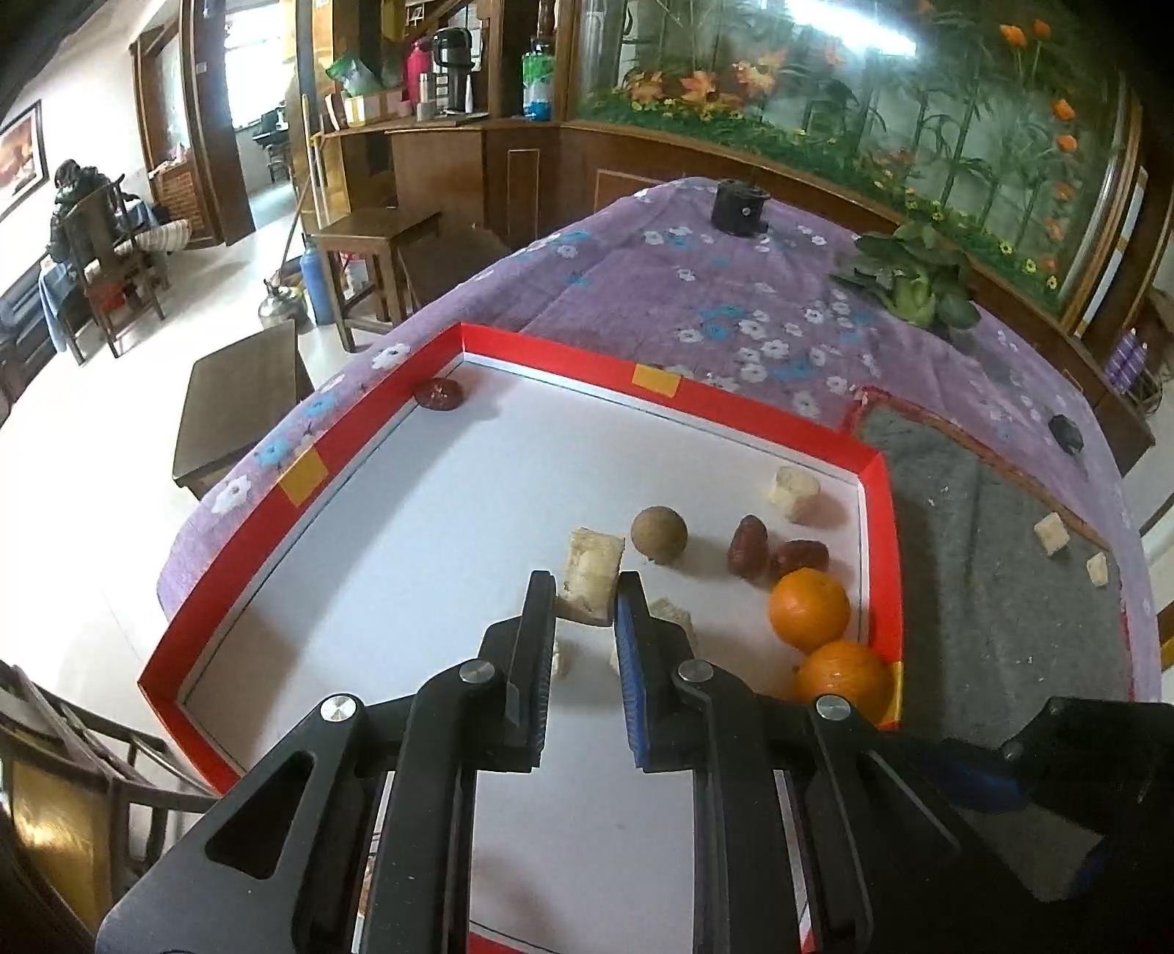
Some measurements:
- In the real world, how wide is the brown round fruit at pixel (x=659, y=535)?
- 2.3 cm
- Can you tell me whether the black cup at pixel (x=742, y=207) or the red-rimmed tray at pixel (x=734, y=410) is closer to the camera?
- The red-rimmed tray
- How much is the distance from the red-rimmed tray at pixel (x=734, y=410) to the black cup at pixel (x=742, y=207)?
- 36.1 cm
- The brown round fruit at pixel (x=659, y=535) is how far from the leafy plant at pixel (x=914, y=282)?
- 42.6 cm
